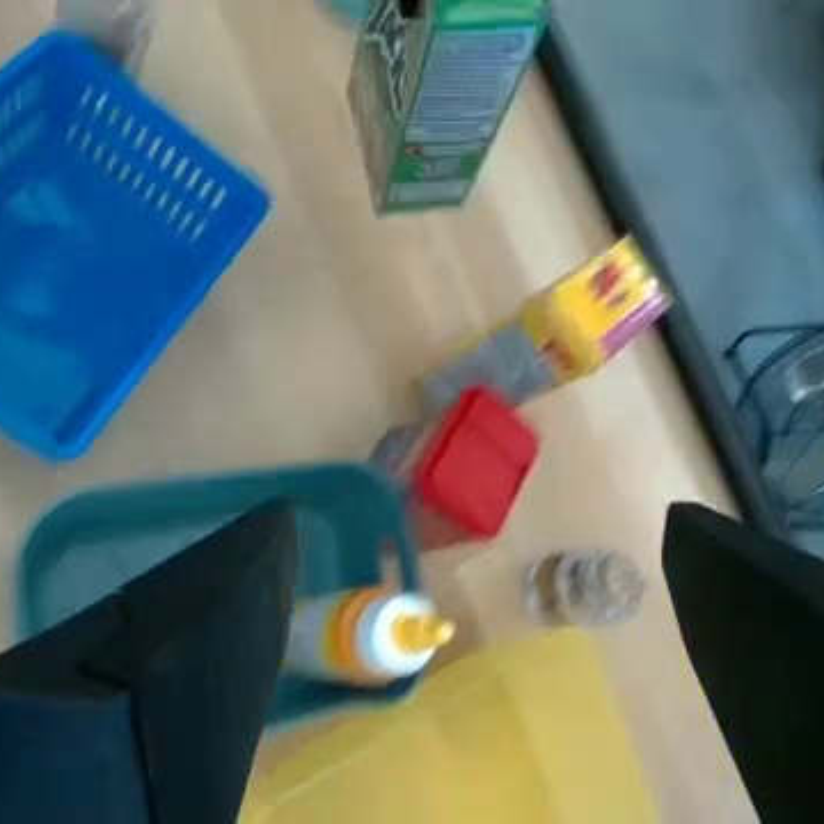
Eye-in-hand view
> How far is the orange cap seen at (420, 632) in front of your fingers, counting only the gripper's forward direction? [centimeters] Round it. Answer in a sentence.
The approach depth from the fingertips to the orange cap seen at (420, 632) is about 13 cm.
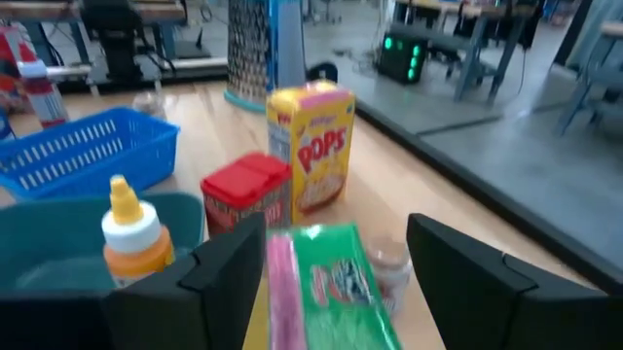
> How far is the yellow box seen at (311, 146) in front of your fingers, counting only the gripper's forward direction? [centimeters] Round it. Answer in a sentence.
The approach depth from the fingertips to the yellow box seen at (311, 146) is about 18 cm.
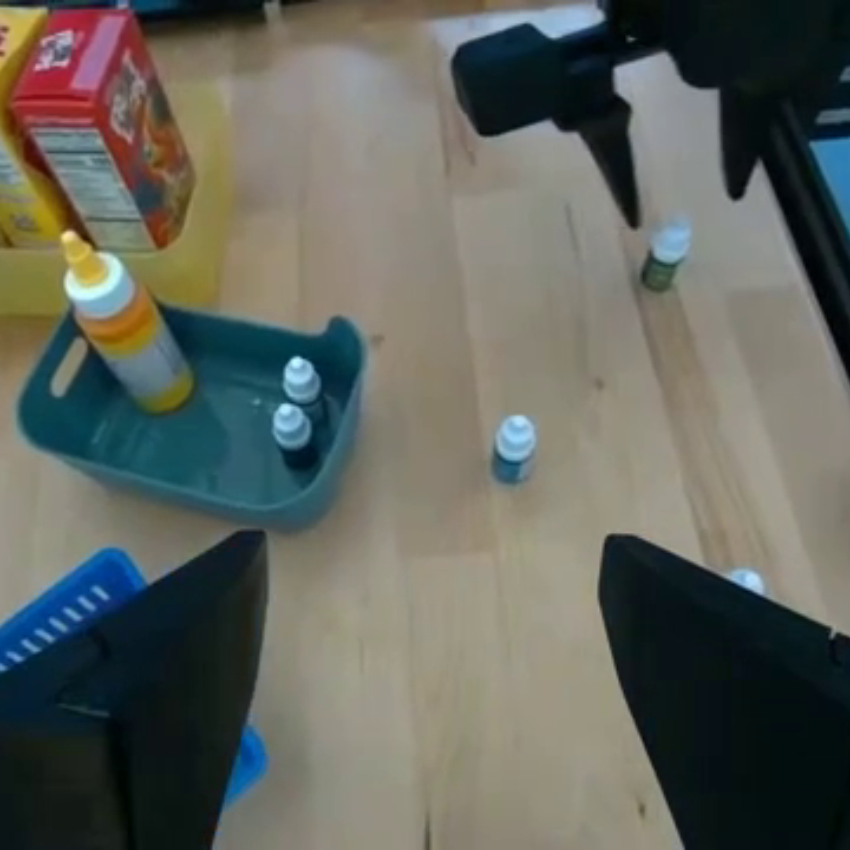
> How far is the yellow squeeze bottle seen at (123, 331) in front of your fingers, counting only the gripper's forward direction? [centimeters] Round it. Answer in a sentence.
The approach depth from the fingertips to the yellow squeeze bottle seen at (123, 331) is about 25 cm.
